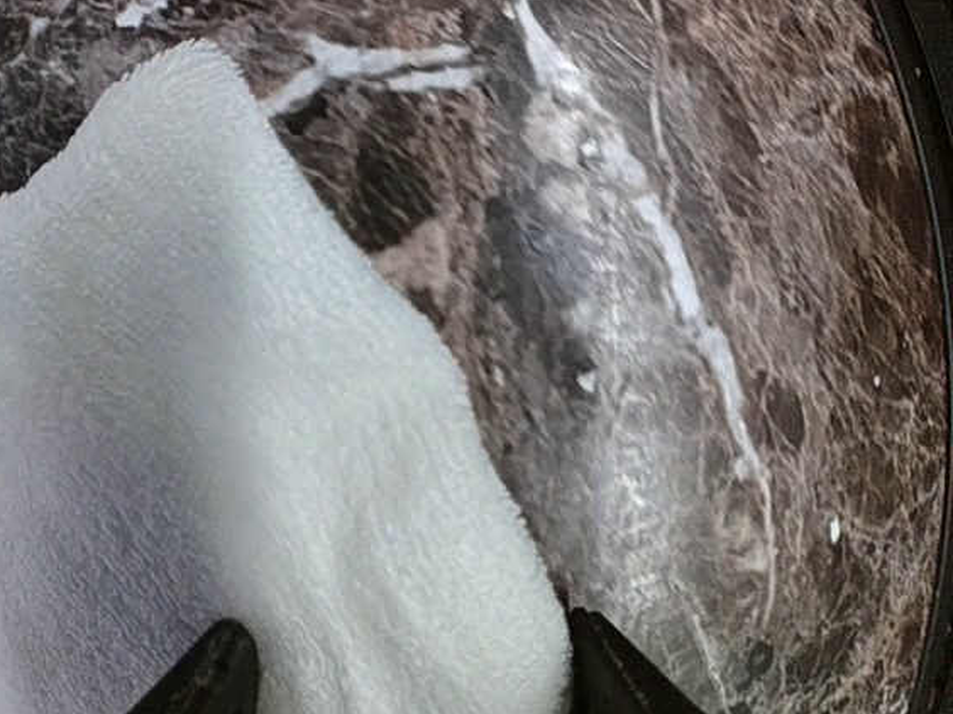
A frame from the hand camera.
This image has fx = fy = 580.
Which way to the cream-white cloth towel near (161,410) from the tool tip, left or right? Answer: left
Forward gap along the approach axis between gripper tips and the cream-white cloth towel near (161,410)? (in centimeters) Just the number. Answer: 1.4
